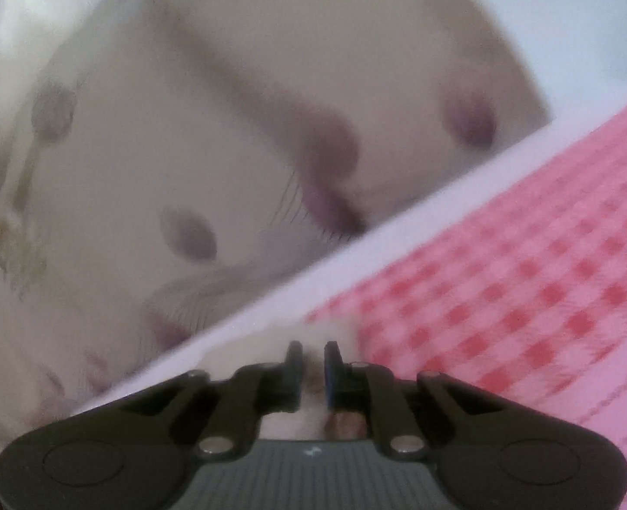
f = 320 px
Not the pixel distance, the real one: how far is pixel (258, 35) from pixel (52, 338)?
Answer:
54.3 cm.
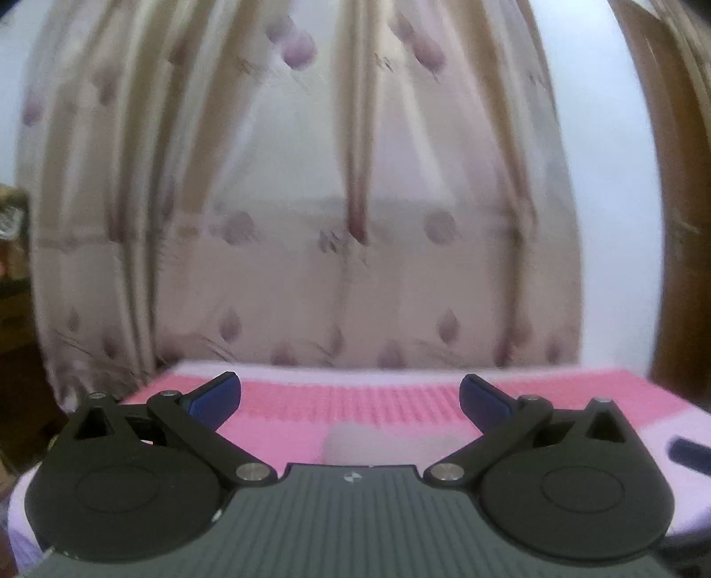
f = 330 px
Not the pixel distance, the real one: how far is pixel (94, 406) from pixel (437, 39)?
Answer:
93.8 cm.
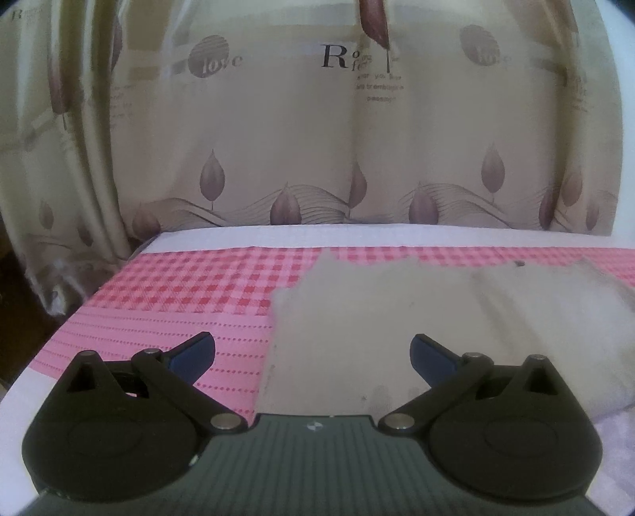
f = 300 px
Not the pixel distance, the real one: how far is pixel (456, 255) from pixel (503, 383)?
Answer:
35.3 cm.
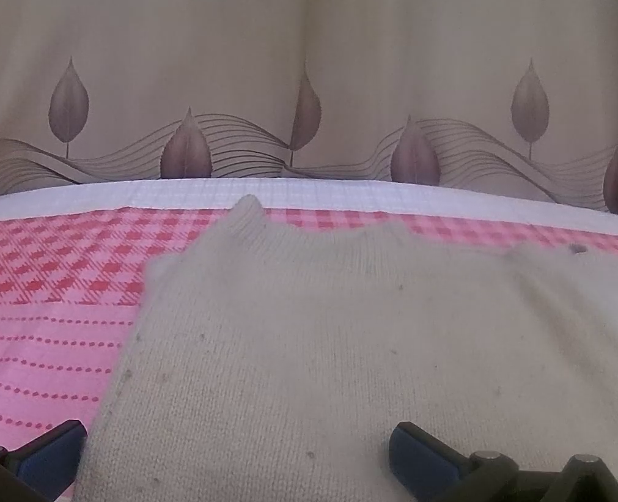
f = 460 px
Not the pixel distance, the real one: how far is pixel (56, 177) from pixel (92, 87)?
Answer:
11.8 cm.
